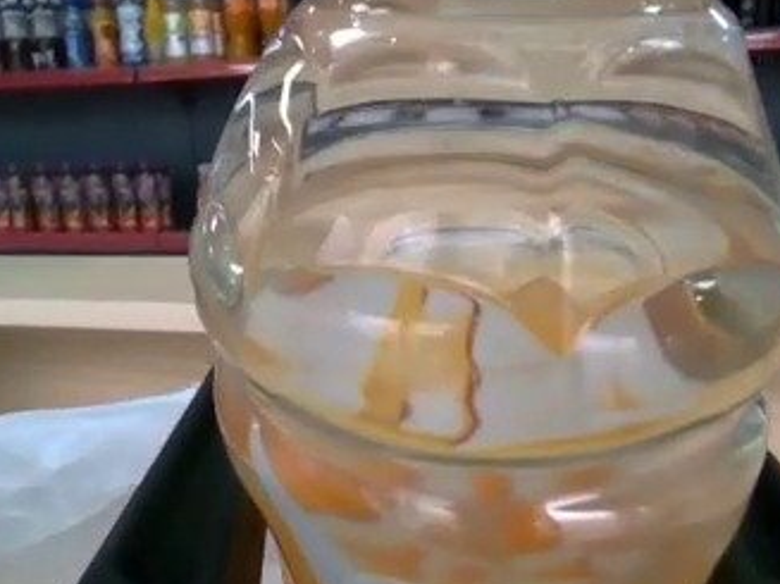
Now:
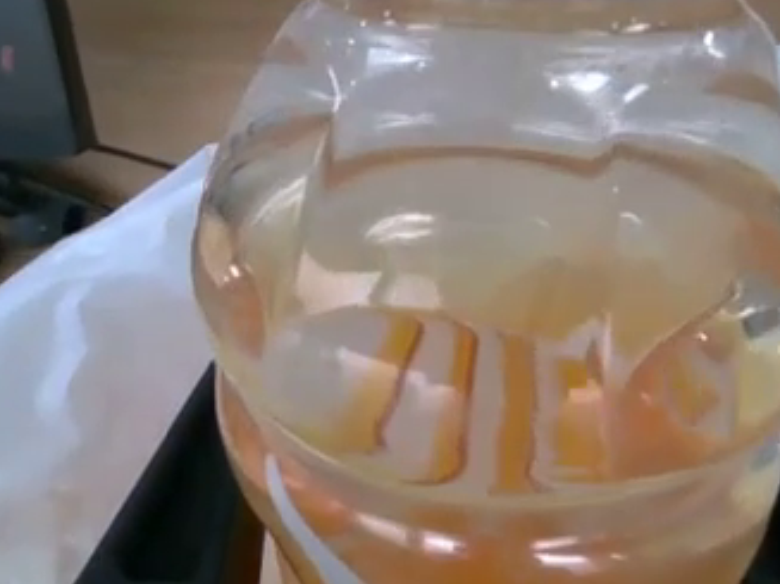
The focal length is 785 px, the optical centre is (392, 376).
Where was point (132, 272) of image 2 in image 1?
out of view
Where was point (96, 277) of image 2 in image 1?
out of view
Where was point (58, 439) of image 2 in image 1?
out of view
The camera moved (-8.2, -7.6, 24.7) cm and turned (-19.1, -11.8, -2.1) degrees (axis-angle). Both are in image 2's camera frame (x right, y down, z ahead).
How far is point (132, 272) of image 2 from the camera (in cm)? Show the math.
In image 1: out of view, so can't triangulate
Estimated depth ~ 14.0 cm
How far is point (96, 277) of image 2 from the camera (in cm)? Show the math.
In image 1: out of view, so can't triangulate
Estimated depth ~ 13.8 cm
